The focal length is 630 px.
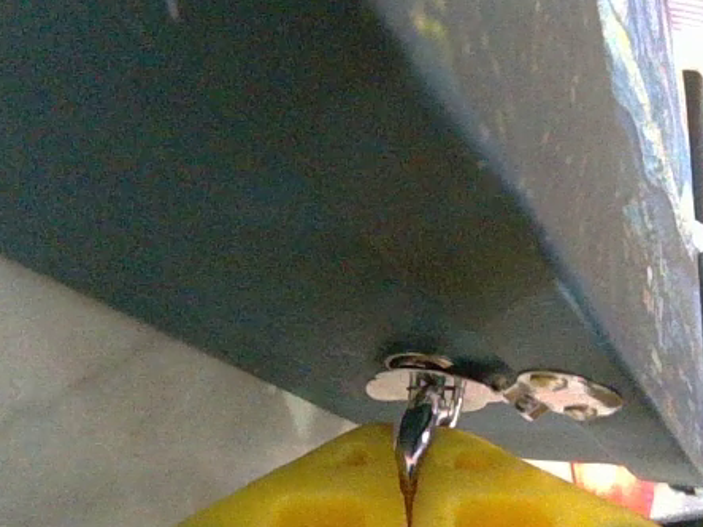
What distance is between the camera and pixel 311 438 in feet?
0.455

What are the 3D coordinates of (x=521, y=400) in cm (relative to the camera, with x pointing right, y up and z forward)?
(2.7, -2.2, 9.7)

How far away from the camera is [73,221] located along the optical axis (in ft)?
0.244

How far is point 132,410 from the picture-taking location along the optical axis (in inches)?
4.04

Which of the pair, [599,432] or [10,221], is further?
[599,432]

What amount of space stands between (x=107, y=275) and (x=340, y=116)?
56 mm

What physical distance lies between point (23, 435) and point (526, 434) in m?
0.097

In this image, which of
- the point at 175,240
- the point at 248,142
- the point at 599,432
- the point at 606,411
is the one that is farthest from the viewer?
the point at 599,432

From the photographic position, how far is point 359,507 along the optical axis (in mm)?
71

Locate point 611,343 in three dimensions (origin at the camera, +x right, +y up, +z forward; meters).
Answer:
(0.032, -0.010, 0.076)

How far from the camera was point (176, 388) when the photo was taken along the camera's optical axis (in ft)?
0.362

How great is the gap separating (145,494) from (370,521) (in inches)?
1.99

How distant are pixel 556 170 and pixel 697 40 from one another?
65.9 centimetres

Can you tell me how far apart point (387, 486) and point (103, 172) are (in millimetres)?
46

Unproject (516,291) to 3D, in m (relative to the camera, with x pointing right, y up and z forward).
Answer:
(0.018, -0.003, 0.066)

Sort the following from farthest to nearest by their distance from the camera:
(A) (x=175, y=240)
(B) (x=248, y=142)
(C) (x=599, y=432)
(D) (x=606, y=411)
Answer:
(C) (x=599, y=432), (D) (x=606, y=411), (A) (x=175, y=240), (B) (x=248, y=142)

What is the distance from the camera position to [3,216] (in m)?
0.077

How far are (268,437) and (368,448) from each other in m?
0.048

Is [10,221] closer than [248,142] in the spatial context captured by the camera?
No

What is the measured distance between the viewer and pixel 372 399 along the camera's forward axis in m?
0.124

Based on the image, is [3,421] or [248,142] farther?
[3,421]

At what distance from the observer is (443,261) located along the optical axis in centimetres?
6.3

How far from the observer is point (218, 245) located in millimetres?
72
